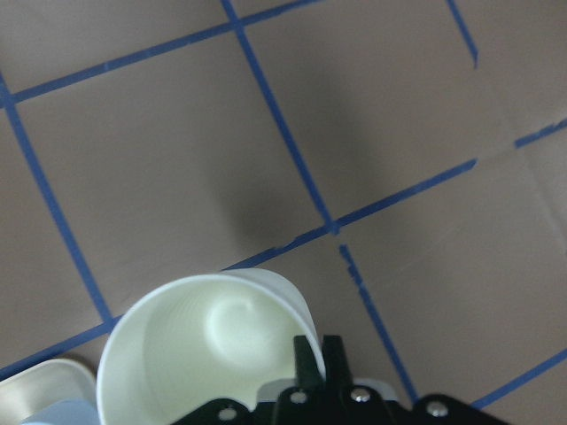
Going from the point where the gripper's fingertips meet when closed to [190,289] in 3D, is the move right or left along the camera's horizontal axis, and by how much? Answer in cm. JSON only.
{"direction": "left", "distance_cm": 5.8}

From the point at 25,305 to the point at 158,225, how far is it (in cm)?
14.1

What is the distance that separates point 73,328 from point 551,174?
1.762ft

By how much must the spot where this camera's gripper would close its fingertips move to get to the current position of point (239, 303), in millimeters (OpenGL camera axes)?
(-37, 9, -61)

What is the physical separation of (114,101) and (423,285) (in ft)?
1.214

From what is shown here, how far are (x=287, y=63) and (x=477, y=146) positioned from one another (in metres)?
0.231

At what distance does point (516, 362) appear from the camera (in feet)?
1.470

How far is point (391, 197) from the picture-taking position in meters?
0.442

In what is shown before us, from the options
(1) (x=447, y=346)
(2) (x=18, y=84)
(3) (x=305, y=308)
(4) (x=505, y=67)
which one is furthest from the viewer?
(4) (x=505, y=67)

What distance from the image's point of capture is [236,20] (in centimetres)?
43.3

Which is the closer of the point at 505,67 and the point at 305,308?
the point at 305,308

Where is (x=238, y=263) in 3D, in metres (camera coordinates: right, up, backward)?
(-0.048, -0.050, -0.414)

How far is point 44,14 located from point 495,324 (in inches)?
22.35

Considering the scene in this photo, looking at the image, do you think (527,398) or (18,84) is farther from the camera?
(527,398)

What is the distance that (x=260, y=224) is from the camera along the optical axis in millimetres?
420

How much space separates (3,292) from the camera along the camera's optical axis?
0.381m

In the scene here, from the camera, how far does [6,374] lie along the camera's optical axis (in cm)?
37.7

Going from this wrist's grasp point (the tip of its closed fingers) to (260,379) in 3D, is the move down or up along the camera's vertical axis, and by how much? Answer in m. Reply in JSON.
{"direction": "down", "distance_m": 0.029}

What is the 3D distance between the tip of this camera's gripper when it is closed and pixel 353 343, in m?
0.280

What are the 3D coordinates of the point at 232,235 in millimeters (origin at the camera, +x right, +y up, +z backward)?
(-54, -22, -415)

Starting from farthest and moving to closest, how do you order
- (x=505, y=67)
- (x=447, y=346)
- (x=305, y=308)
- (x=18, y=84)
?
1. (x=505, y=67)
2. (x=447, y=346)
3. (x=18, y=84)
4. (x=305, y=308)

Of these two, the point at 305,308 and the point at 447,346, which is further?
the point at 447,346

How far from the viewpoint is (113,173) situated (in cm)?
40.3

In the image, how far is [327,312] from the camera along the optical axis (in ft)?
1.387

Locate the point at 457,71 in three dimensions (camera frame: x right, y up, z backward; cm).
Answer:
(19.5, 16.2, -46.6)

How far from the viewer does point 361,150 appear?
441 mm

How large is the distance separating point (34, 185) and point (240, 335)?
0.951 feet
